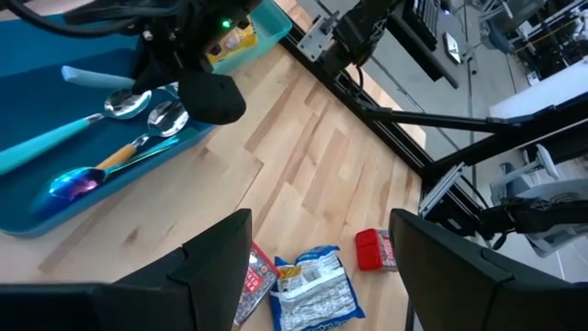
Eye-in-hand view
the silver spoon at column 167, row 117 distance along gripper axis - 27.9 cm
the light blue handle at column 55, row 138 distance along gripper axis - 21.0 cm
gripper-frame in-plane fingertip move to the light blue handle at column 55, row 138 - Left: 27.0 cm and down: 2.2 cm
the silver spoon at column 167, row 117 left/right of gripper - Left
